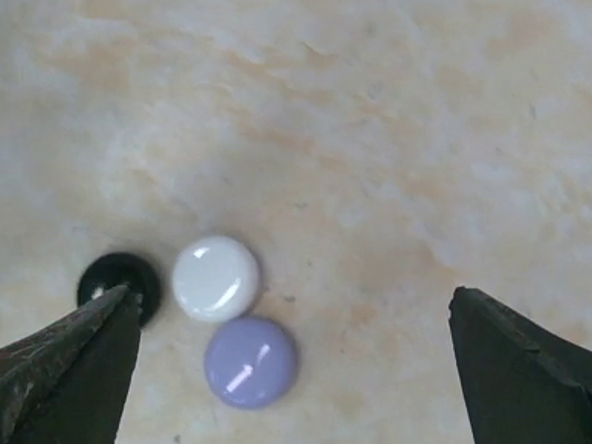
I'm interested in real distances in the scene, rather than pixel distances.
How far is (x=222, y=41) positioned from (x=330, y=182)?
0.371 feet

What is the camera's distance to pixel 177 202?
36.1 cm

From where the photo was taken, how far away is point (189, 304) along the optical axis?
329 millimetres

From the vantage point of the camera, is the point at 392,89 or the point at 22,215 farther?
the point at 22,215

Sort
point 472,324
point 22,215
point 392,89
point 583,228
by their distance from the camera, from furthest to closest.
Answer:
point 22,215, point 392,89, point 583,228, point 472,324

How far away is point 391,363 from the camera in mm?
328

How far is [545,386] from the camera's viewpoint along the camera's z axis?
93mm

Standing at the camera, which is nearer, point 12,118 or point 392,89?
point 392,89

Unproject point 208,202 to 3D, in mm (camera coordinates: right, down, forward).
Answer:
(-52, -12, 358)

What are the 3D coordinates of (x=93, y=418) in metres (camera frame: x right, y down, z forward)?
(-0.039, 0.038, 0.118)

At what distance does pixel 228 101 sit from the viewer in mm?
365

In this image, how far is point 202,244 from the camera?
336mm

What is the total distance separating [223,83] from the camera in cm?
36.8

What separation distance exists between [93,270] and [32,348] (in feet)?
0.824

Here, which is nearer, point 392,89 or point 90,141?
point 392,89

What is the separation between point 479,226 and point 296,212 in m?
0.104

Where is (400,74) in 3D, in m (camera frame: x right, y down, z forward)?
(0.062, -0.088, 0.351)

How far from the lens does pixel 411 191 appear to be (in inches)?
13.40

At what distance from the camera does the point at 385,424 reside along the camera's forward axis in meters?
0.324

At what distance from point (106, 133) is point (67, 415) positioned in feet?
0.968

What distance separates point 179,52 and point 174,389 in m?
0.204

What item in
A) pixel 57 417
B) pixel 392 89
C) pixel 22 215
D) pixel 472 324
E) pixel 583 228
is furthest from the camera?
pixel 22 215

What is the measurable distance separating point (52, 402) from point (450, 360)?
0.261 metres
